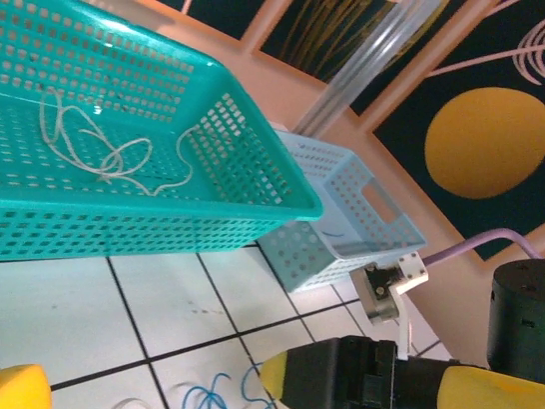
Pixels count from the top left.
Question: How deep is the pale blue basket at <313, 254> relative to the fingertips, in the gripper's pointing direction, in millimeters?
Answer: Around 304 mm

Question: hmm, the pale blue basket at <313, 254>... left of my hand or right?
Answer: Right

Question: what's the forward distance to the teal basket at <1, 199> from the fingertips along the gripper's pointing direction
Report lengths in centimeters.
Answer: Around 10.8 cm

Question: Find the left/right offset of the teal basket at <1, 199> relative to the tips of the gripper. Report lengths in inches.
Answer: 4.5 in to the left

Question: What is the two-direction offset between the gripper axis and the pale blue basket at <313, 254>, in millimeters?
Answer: 78 mm to the right, 127 mm down

